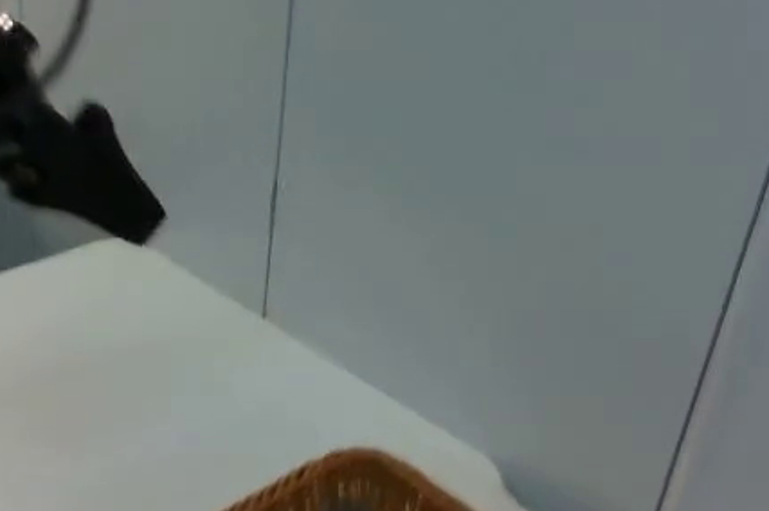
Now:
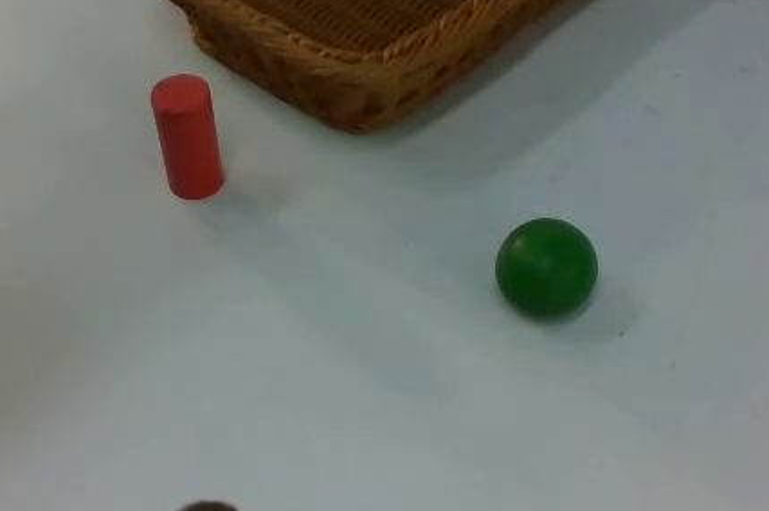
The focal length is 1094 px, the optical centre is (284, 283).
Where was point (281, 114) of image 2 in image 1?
out of view
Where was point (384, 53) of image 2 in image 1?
out of view
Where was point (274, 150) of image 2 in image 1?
out of view
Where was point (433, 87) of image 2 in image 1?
out of view
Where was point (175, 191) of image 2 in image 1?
out of view
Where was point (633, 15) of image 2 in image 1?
out of view
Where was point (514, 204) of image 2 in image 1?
out of view
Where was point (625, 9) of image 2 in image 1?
out of view
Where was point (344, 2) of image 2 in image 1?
out of view
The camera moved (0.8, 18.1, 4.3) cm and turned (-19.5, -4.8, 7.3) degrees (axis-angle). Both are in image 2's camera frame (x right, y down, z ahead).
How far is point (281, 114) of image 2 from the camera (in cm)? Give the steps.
Same point in image 1: out of view, so can't triangulate
Depth ~ 60.4 cm
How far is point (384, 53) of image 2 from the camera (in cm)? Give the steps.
Same point in image 1: out of view, so can't triangulate
Depth ~ 52.7 cm
